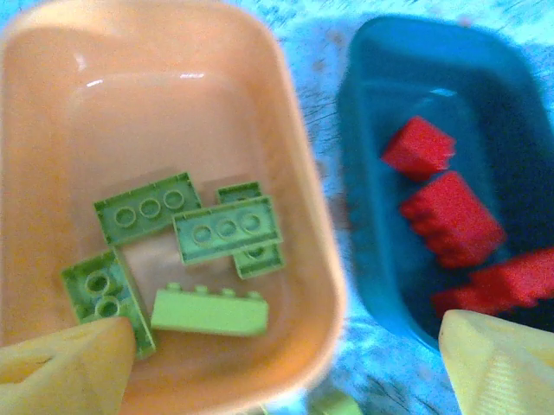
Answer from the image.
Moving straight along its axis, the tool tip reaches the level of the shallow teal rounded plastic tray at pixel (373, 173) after 0.125 m.
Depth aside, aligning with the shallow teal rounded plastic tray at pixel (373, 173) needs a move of 0.055 m right and 0.001 m up.
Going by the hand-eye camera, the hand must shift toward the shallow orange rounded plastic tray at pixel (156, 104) up.
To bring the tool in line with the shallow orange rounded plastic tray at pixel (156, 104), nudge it left.
